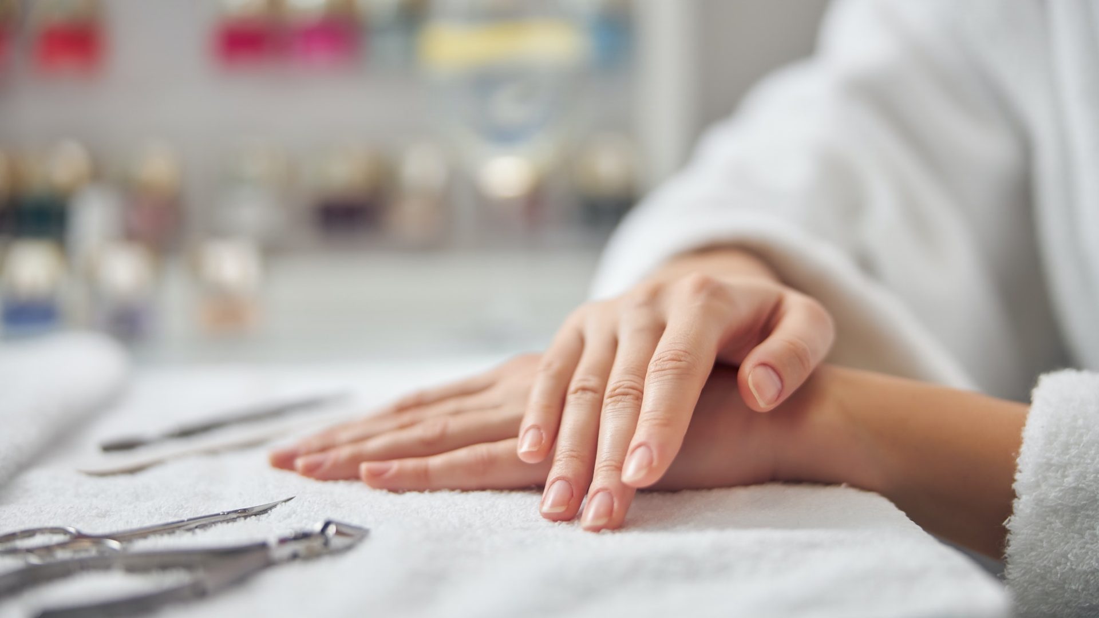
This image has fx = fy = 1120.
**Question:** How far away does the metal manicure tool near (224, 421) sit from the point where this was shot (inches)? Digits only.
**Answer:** 14.0

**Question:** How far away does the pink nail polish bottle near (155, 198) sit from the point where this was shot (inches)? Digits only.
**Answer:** 33.2

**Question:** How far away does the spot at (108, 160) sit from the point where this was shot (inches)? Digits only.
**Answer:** 34.9

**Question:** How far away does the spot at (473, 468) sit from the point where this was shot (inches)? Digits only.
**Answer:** 10.9

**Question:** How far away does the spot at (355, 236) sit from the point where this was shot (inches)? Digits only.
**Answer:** 34.3

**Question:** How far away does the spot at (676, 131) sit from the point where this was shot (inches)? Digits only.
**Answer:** 31.3

